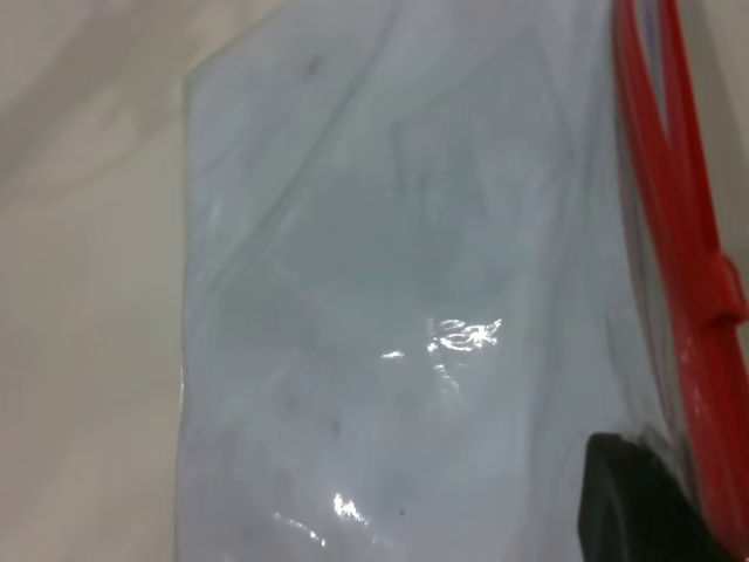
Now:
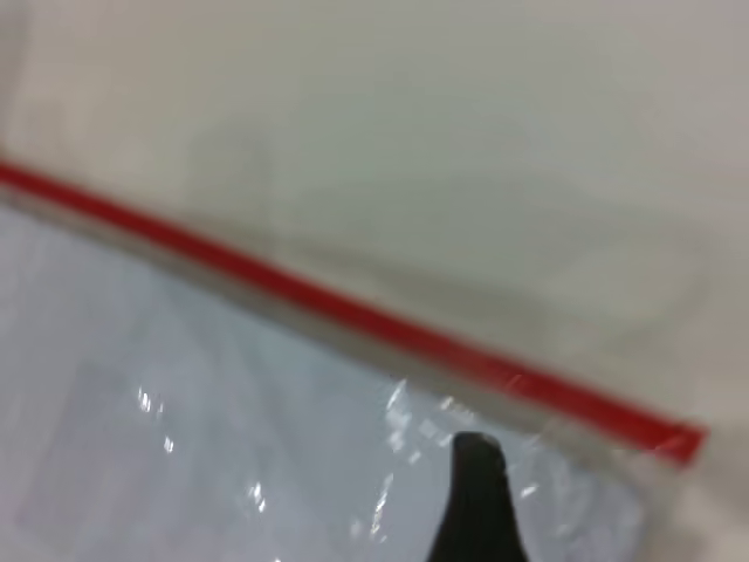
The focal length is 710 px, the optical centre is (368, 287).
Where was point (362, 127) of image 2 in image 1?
out of view
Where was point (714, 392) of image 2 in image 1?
out of view
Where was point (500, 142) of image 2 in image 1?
out of view
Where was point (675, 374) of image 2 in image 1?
out of view
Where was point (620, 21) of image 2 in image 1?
out of view
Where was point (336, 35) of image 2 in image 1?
out of view
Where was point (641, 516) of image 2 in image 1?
out of view
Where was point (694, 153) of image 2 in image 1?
out of view
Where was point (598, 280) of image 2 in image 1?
out of view
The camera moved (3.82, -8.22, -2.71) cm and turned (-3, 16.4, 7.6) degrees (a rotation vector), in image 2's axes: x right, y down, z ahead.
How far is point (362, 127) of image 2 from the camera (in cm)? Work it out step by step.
In image 1: out of view, so can't triangulate
Estimated depth ≈ 24.8 cm
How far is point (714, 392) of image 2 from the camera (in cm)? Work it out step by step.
In image 1: out of view, so can't triangulate
Estimated depth ≈ 19.2 cm
